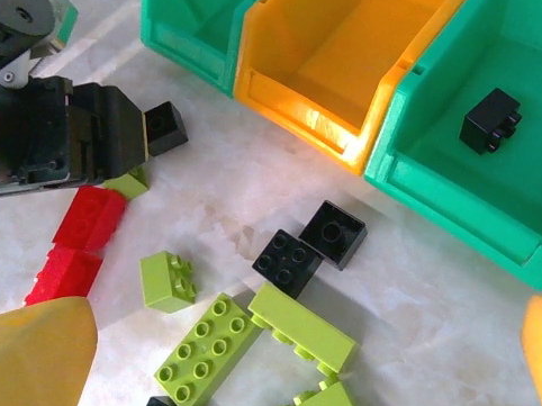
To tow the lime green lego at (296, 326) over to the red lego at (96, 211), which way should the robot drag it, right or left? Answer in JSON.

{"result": "left"}

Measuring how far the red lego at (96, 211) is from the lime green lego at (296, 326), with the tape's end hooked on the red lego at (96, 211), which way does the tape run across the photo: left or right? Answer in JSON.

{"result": "right"}

